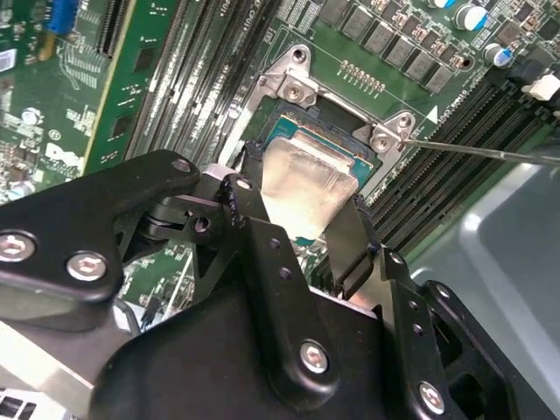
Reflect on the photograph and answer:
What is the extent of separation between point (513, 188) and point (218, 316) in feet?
0.548

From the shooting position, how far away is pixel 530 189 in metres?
0.162

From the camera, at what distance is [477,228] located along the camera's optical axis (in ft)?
0.589

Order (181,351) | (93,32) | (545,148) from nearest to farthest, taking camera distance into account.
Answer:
(181,351) → (93,32) → (545,148)

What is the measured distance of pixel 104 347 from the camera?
59 millimetres

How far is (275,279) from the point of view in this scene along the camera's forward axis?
7.5 centimetres

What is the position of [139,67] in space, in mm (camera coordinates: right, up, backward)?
(-51, 52, -128)

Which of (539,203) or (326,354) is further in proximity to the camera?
(539,203)

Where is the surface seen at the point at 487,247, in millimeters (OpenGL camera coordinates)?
(103, -19, -169)

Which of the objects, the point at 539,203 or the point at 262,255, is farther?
the point at 539,203

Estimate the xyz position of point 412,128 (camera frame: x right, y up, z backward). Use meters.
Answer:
(0.061, 0.037, -0.158)

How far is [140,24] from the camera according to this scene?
11.2 centimetres

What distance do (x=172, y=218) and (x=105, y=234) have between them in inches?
1.25

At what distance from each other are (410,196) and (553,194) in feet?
0.196

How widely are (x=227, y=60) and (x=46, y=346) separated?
0.121m

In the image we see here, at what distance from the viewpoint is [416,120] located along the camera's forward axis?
0.156 m

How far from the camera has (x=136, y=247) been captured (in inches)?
3.72

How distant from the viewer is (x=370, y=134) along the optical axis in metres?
0.157

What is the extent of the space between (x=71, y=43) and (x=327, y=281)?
174mm

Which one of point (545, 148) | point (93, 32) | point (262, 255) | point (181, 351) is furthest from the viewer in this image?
point (545, 148)

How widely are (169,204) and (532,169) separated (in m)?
0.169

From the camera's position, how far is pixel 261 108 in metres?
0.153

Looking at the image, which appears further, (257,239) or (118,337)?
(257,239)
